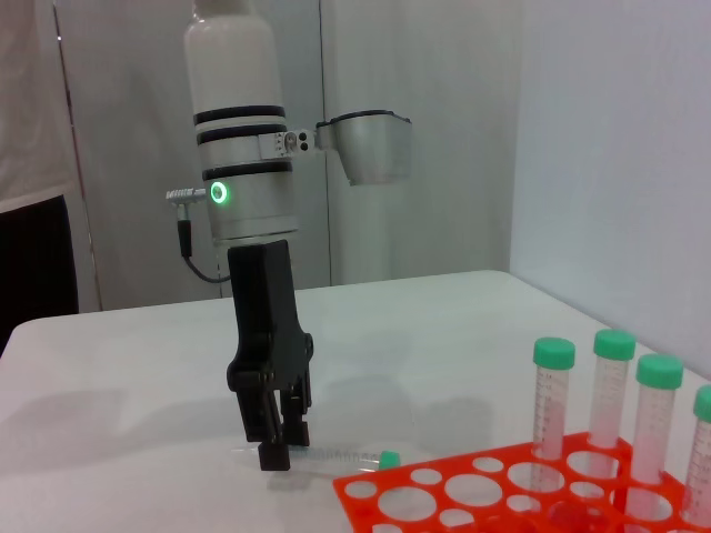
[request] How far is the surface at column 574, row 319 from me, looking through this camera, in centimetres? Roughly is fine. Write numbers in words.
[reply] seventy-eight centimetres
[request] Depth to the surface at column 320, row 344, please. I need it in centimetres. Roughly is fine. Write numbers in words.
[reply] seventy centimetres
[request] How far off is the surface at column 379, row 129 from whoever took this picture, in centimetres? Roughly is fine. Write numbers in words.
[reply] forty-one centimetres
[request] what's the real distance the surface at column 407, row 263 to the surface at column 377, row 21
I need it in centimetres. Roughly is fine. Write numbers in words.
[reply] forty-eight centimetres
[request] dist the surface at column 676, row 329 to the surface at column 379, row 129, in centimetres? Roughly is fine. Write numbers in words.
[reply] forty-one centimetres
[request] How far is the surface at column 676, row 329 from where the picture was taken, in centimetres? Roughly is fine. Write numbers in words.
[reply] sixty-six centimetres
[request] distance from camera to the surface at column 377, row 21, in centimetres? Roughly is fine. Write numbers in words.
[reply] one hundred thirty-two centimetres
